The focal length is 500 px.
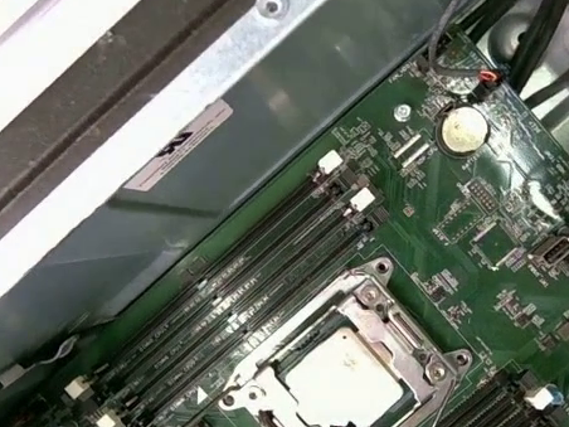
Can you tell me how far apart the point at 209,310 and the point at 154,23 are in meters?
0.165

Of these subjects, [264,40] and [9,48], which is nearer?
[264,40]

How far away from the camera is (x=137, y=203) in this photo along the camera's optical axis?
5.21 inches

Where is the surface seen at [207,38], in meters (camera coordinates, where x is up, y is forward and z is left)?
(0.027, 0.079, 0.012)

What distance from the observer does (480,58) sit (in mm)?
218

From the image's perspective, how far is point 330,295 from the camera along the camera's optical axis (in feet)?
0.724

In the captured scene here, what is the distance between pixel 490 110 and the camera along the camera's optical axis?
217 mm

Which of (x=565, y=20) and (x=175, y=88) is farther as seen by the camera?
(x=565, y=20)

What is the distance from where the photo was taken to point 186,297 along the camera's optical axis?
0.227 metres

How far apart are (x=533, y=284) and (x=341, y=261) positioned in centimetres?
8.7

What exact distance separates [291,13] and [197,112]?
2.1 cm

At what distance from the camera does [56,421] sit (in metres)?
0.236

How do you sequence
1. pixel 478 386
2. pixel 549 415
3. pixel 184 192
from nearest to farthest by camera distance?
pixel 184 192 → pixel 549 415 → pixel 478 386

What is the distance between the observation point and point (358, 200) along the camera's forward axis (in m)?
0.205

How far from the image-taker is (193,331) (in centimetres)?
22.8

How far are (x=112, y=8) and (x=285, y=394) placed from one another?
203mm

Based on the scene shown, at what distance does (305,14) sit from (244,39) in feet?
0.033

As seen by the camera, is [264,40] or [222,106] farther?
[222,106]

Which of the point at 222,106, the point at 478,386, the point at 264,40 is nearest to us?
the point at 264,40

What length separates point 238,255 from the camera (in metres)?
0.225

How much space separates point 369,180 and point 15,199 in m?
0.161

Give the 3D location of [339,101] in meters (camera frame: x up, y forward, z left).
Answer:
(0.046, 0.208, -0.023)

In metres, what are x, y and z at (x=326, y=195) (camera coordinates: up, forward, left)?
(0.008, 0.220, -0.019)
